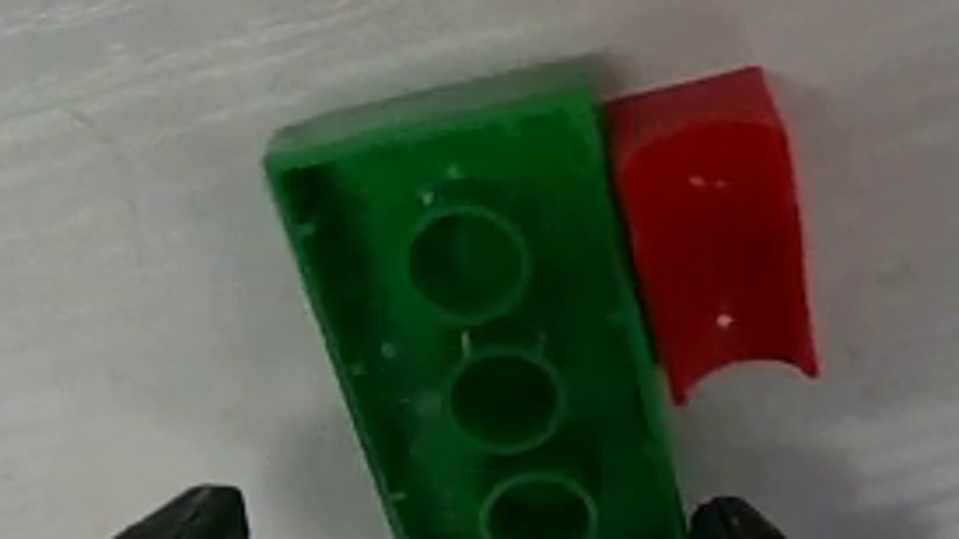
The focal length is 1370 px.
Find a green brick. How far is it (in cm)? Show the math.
Location: (456, 229)
Edge pixels: (348, 399), (646, 335)
Size in pixels = sqrt((646 - 348)^2 + (399 - 335)^2) = 305 px
Physical size ≈ 3.0 cm
Distance from the camera = focal length * physical size / size in pixels = 1370 * 3.0 / 305 = 13.5 cm
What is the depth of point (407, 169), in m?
0.130
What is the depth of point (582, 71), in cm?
13.6
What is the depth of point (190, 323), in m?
0.151
